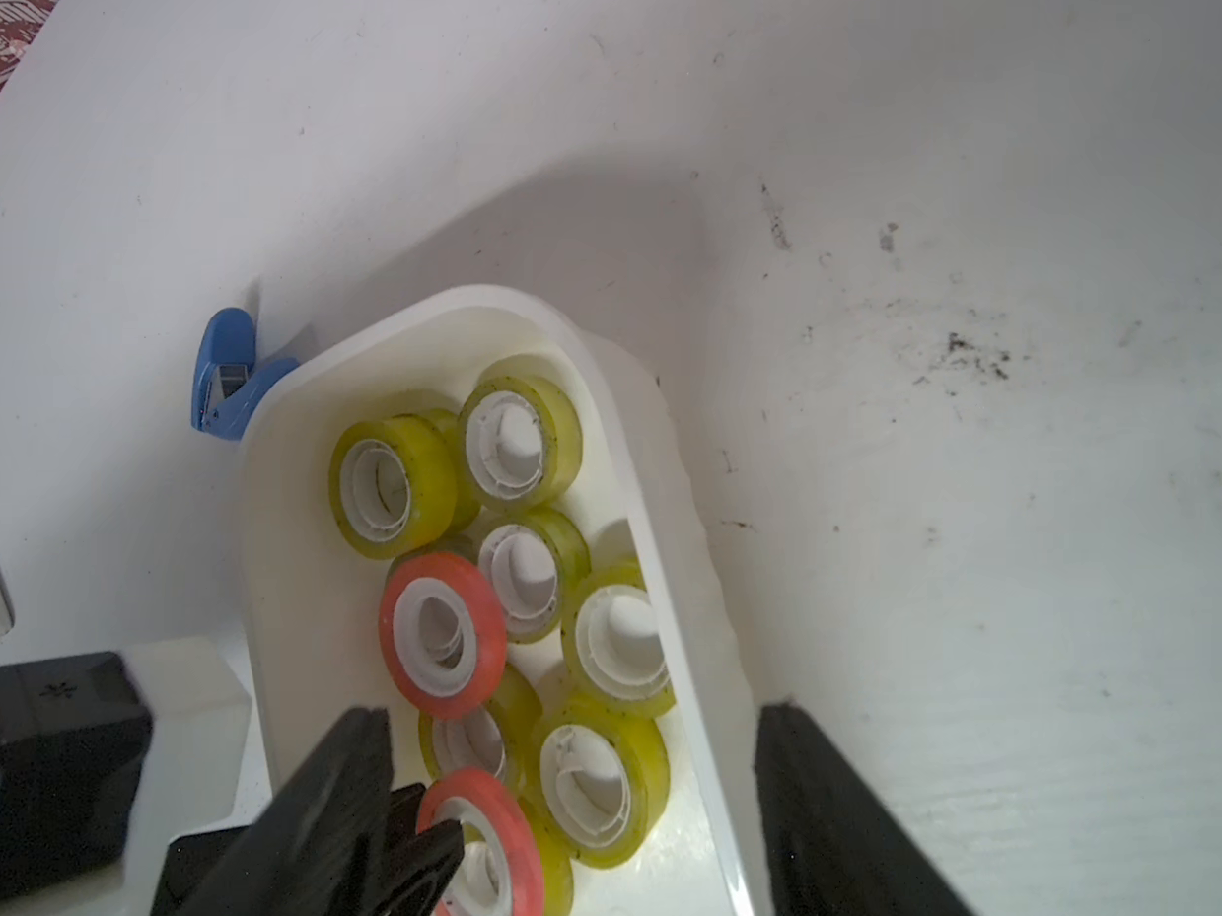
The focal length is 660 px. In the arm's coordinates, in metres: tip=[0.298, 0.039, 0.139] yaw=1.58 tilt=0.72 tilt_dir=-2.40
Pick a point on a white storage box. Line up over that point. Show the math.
White storage box: pixel (679, 903)
Where the gripper would land: (777, 556)
Error right in the image ≈ -0.033 m
Error up in the image ≈ -0.111 m
Image right, in the arm's axes = (cos(yaw), sin(yaw)) = (cos(1.58), sin(1.58)) = (-0.009, 1.000)
Image up, in the arm's axes = (-sin(yaw), cos(yaw)) = (-1.000, -0.009)
Move = error right × image right + error up × image up = -0.033 × (-0.009, 1.000) + (-0.111) × (-1.000, -0.009) = (0.111, -0.032) m
New position = tip + move = (0.298, 0.039) + (0.111, -0.032) = (0.409, 0.007) m
Length of the move = √(0.111² + (-0.032)²) = 0.116 m
Lined up already (within 0.02 m)? 0.116 ≥ 0.02, so no
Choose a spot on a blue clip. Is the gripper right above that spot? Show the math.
Blue clip: pixel (232, 382)
Where the gripper would land: (777, 556)
Error right in the image ≈ -0.262 m
Error up in the image ≈ 0.049 m
Image right, in the arm's axes = (cos(yaw), sin(yaw)) = (cos(1.58), sin(1.58)) = (-0.009, 1.000)
Image up, in the arm's axes = (-sin(yaw), cos(yaw)) = (-1.000, -0.009)
Move = error right × image right + error up × image up = -0.262 × (-0.009, 1.000) + 0.049 × (-1.000, -0.009) = (-0.047, -0.262) m
New position = tip + move = (0.298, 0.039) + (-0.047, -0.262) = (0.251, -0.223) m
Length of the move = √((-0.047)² + (-0.262)²) = 0.266 m
Lined up (within 0.02 m)? 0.266 ≥ 0.02, so no
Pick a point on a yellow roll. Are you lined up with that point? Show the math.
Yellow roll: pixel (600, 751)
Where the gripper would land: (777, 556)
Error right in the image ≈ -0.053 m
Error up in the image ≈ -0.063 m
Image right, in the arm's axes = (cos(yaw), sin(yaw)) = (cos(1.58), sin(1.58)) = (-0.009, 1.000)
Image up, in the arm's axes = (-sin(yaw), cos(yaw)) = (-1.000, -0.009)
Move = error right × image right + error up × image up = -0.053 × (-0.009, 1.000) + (-0.063) × (-1.000, -0.009) = (0.063, -0.052) m
New position = tip + move = (0.298, 0.039) + (0.063, -0.052) = (0.361, -0.013) m
Length of the move = √(0.063² + (-0.052)²) = 0.082 m
Lined up (within 0.02 m)? 0.082 ≥ 0.02, so no
